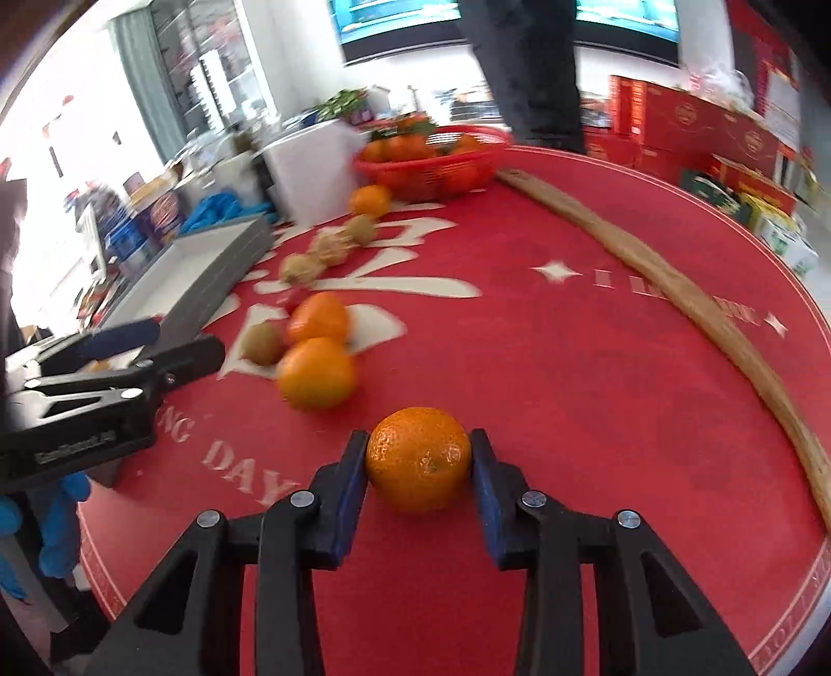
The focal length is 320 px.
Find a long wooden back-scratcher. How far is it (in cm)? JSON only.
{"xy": [682, 291], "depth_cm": 14.8}
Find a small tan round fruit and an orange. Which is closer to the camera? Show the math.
Small tan round fruit: pixel (264, 346), depth ≈ 16.9 cm
Orange: pixel (419, 458), depth ≈ 9.6 cm
Comparison: 9.6 < 16.9
Closer: orange
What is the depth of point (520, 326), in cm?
16.6
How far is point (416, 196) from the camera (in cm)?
27.8
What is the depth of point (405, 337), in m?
0.176
